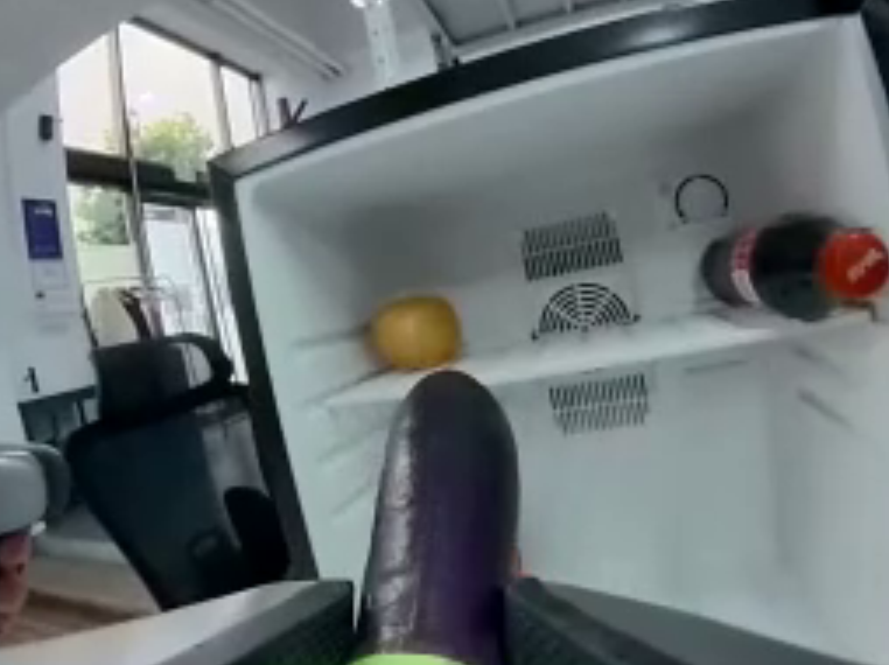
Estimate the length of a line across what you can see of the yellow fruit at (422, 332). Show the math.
Physical size ~ 7.5 cm
Edges: (365, 342), (459, 326)
Apparent size = sqrt((459 - 365)**2 + (342 - 326)**2) = 95 px
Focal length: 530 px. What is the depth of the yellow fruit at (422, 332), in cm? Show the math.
Depth = focal length * physical size / apparent size = 530 * 7.5 / 95 = 41.8 cm
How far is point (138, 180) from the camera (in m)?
4.450
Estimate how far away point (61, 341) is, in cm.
326.4
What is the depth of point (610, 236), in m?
0.454
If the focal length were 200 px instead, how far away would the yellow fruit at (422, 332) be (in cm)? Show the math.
Depth = focal length * physical size / apparent size = 200 * 7.5 / 95 = 15.8 cm
